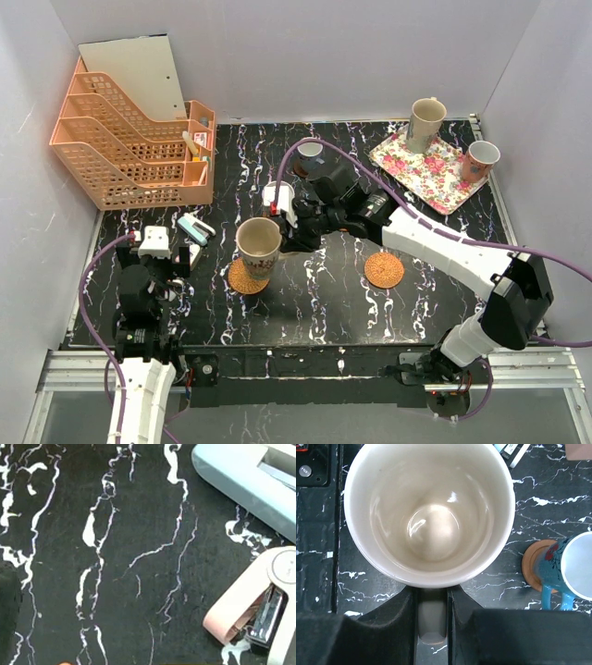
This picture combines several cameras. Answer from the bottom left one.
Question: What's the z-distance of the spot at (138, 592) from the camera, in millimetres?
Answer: 297

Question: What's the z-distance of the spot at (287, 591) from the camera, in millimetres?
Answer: 248

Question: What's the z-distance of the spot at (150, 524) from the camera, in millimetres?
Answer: 316

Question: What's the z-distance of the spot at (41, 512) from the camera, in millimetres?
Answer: 342

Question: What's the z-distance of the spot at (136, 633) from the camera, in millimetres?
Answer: 287

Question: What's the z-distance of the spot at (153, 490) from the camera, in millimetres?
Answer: 327

